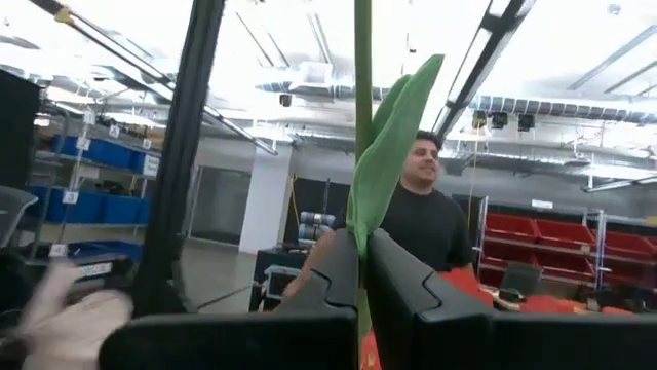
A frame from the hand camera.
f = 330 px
[request] Find the depth of the point at 62,175. Tell me briefly.
[reply] Maybe 2.81 m.
[request] How far into the scene is the point at 589,172, counting from the camera? Tell me briefly.
[reply] Estimated at 4.31 m.
[request] Which is farther away in this picture, the point at 231,283 or the point at 75,204? Answer in a sentence.
[reply] The point at 231,283 is further.
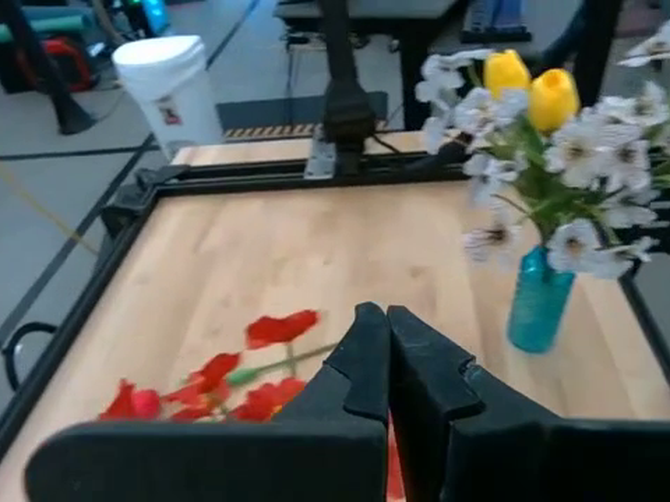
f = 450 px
[request] Find the depth of the point at 137,53. Tell me briefly.
[reply] Maybe 2.50 m.
[request] How far into the scene is the point at 291,23, counting from the camera? Tell me briefly.
[reply] Estimated at 1.26 m.
[request] Which is farther away in this picture, the point at 50,45 or the point at 429,214? Answer in a sentence.
[reply] The point at 50,45 is further.
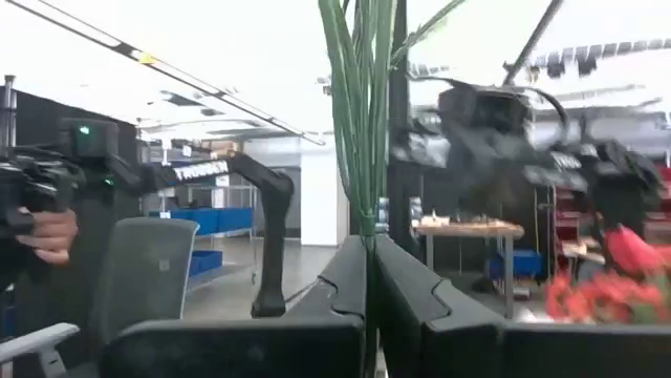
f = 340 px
[request] Find the depth of the point at 35,41. Tell me briefly.
[reply] Maybe 2.59 m.
[request] How far into the scene is the point at 600,66, counting from the camera? Tell me briefly.
[reply] Estimated at 3.58 m.
[request] Which is farther away in this picture, the point at 311,175 or the point at 334,286? Answer in a sentence.
[reply] The point at 311,175 is further.
